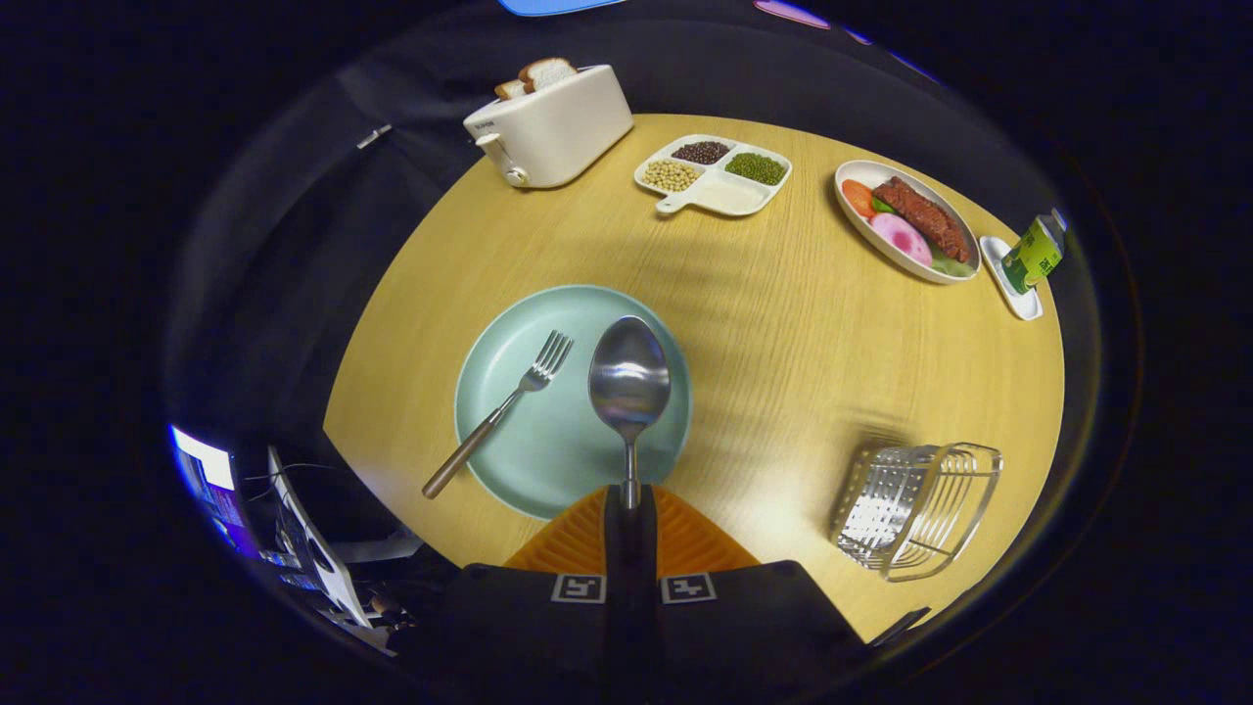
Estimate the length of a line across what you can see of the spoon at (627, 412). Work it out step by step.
Real size: about 3.5 cm
Edge pixels: (603, 421), (668, 399)
Size in the image = sqrt((668 - 603)^2 + (421 - 399)^2) = 69 px
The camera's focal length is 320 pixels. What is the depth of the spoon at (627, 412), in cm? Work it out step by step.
Distance from the camera = focal length * real size / size in the image = 320 * 3.5 / 69 = 16.2 cm
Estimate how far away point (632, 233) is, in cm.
30.0
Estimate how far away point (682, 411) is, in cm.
21.6
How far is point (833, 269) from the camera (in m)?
0.242
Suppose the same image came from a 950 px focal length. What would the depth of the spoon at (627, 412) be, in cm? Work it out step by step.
Distance from the camera = focal length * real size / size in the image = 950 * 3.5 / 69 = 48.2 cm
